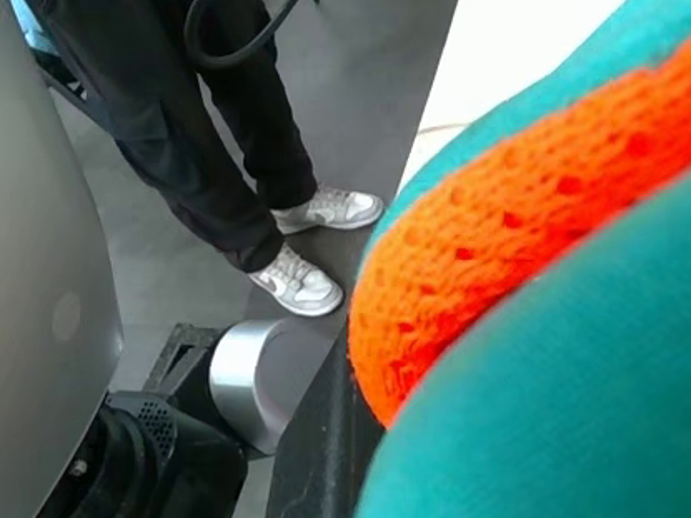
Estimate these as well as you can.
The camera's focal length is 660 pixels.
Prompt: Camera-to-spot at pixel (450, 425) range, in cm? No need to be exact.
Response: 6cm

Prompt: How far off is the spot at pixel (182, 162) from whoever took this picture, in cm? No need to be exact.
Response: 96cm

Prompt: quick q: the spot at pixel (403, 323) farther from cam than the spot at pixel (164, 460)? True or false?
Response: False

Prompt: what depth is the spot at pixel (550, 497) at
Answer in cm. No need to be exact.
Response: 5cm

Prompt: Judge whether the spot at pixel (623, 283) lies more than 3cm away from the camera. True or false?
Response: True

Prompt: So how far away from us is the spot at pixel (95, 92) in this picture, in cm? No need to be exact.
Response: 88cm

Prompt: Estimate how far the spot at pixel (450, 425) lies from the spot at pixel (403, 323) in the physical scene. Answer in cm. No need to be exact.
Response: 1cm

